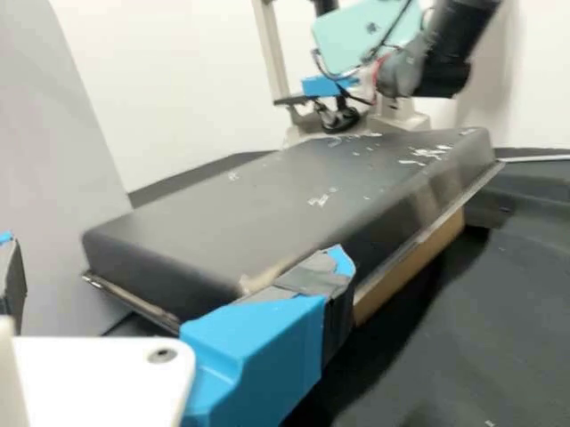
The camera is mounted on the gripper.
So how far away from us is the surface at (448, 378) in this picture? 26.9 cm
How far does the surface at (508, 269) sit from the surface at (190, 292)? 28.2 cm
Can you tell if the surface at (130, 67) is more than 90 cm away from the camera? Yes
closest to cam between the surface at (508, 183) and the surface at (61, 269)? The surface at (61, 269)
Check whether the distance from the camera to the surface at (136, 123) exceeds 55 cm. Yes
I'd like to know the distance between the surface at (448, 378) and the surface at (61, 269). 36.0 cm
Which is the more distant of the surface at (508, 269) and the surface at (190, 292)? The surface at (508, 269)
